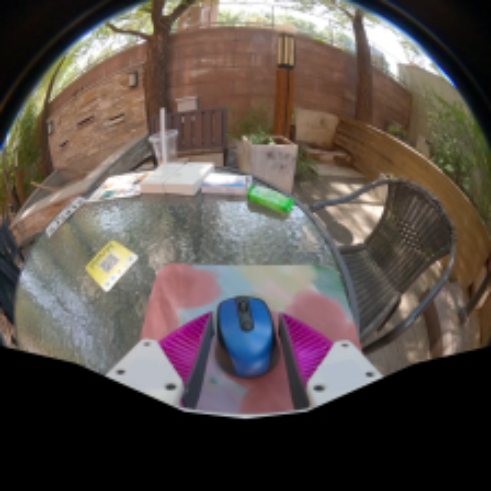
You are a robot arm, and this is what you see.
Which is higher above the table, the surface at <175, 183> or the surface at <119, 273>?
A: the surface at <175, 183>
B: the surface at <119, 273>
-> A: the surface at <175, 183>
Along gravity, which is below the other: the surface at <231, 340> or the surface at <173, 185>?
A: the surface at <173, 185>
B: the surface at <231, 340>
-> A: the surface at <173, 185>
